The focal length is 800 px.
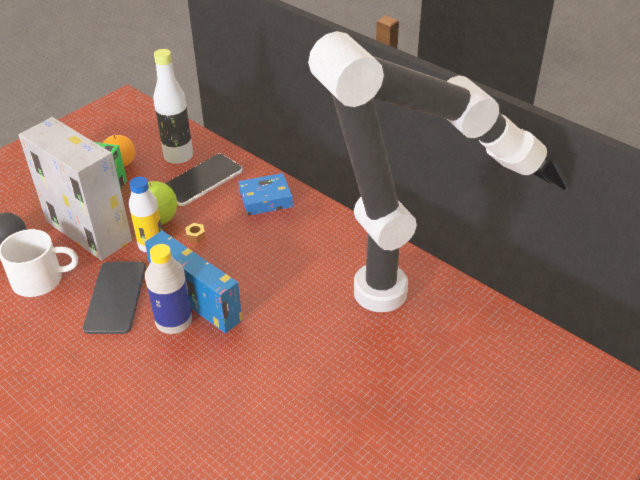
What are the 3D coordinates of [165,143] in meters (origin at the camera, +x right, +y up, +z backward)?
(-0.305, 0.190, -1.571)

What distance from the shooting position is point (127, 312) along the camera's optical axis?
1292 mm

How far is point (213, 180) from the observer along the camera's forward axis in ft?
5.067

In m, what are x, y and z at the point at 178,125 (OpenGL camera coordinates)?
(-0.274, 0.221, -1.542)

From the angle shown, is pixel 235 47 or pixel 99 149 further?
pixel 235 47

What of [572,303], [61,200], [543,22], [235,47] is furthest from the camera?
[543,22]

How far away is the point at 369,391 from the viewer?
1183 mm

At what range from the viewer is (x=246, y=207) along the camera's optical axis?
1.471 meters

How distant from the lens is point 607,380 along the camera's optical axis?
1.193 m

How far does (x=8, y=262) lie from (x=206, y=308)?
33.0cm

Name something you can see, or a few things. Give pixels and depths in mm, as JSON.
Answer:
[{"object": "box", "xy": [77, 187], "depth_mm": 1293}, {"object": "bottle", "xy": [171, 112], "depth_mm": 1517}]

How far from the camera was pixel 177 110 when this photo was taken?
1.520m

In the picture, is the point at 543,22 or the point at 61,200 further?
the point at 543,22

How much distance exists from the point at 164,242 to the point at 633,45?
316.6 centimetres

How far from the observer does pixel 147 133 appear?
1677 mm

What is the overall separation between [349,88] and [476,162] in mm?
586

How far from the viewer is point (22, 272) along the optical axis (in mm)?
1293

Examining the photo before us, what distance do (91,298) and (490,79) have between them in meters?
1.692
